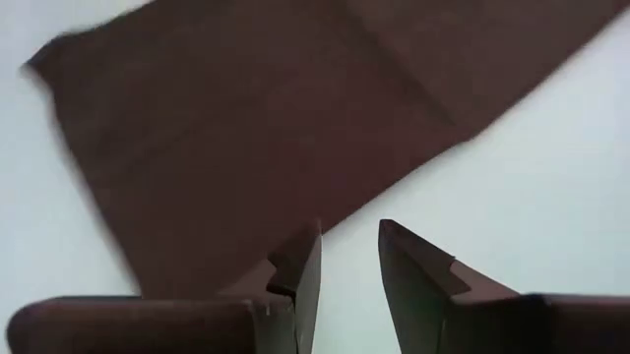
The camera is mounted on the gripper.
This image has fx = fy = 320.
Q: If the gripper moves 30 cm in the direction it points, is it still short of the towel at 277,129, or not?
A: No B: Yes
A: A
Q: Before approaching the towel at 277,129, how far must I move horizontally and vertically to be lined up?
A: left by 4.4 cm; up by 0.7 cm B: right by 4.4 cm; up by 0.7 cm
A: A
